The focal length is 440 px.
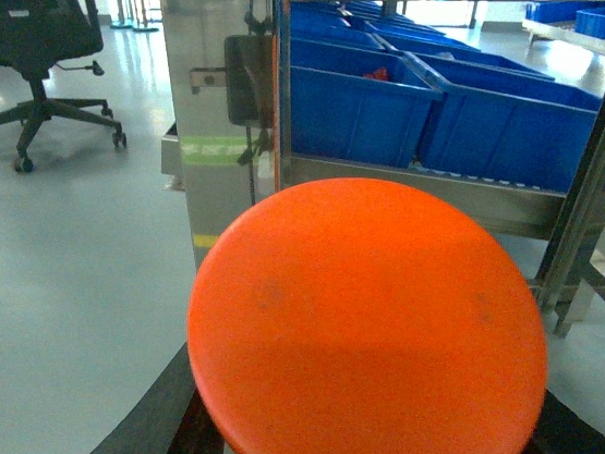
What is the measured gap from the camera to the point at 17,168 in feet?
5.031

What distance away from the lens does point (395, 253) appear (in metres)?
0.064

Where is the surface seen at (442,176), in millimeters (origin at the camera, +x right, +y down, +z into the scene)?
(266, -97, 844)

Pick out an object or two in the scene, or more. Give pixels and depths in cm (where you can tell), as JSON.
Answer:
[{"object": "black office chair", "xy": [24, 41]}, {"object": "capacitor", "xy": [367, 324], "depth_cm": 6.3}]

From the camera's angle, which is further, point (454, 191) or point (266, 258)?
point (454, 191)

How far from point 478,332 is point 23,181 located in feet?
5.725

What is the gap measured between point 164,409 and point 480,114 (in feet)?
2.868

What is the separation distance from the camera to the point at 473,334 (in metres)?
0.064

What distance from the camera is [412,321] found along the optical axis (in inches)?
2.50

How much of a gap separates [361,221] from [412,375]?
2.3cm

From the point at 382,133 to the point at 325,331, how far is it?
0.813 meters

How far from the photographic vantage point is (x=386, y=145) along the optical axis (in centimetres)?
85.3

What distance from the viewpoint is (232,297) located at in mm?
64

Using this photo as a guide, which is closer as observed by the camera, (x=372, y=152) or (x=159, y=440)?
(x=159, y=440)

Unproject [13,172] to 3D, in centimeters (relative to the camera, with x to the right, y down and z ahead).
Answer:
(-104.2, -19.8, 154.8)

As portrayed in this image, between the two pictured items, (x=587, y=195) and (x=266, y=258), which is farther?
(x=587, y=195)

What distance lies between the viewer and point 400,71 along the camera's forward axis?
1.027 metres

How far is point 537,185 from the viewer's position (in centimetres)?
92.0
